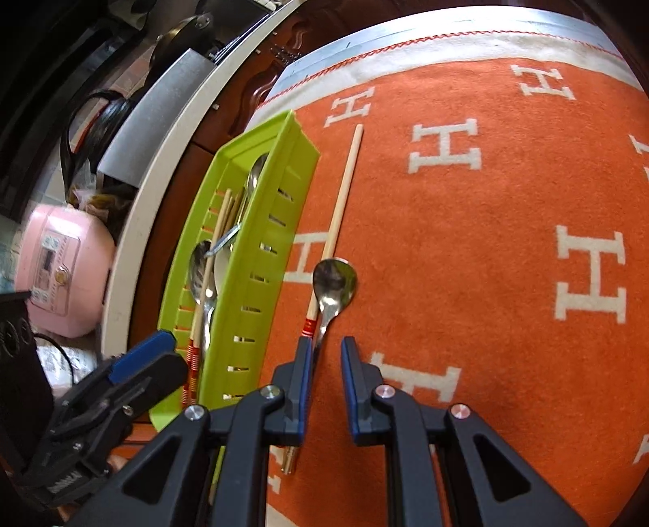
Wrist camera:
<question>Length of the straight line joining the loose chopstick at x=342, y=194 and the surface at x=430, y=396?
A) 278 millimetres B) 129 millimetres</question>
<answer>B) 129 millimetres</answer>
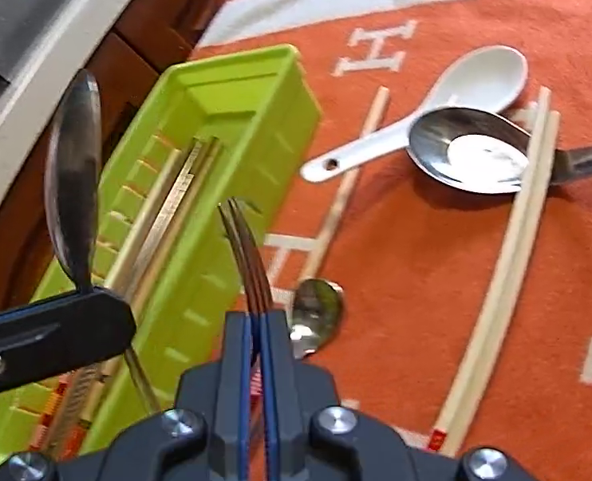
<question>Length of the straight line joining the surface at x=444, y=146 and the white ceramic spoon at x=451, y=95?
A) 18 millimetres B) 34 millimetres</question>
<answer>B) 34 millimetres</answer>
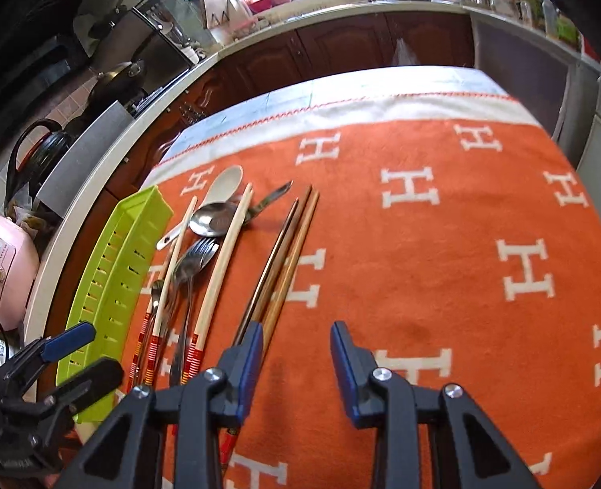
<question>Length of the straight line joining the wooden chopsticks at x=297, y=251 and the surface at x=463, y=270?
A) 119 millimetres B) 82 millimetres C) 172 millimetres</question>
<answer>A) 119 millimetres</answer>
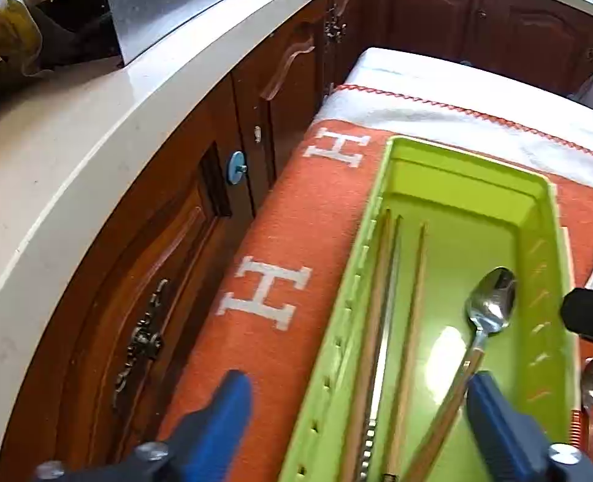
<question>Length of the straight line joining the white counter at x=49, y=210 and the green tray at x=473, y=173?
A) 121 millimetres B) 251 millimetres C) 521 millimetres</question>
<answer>B) 251 millimetres</answer>
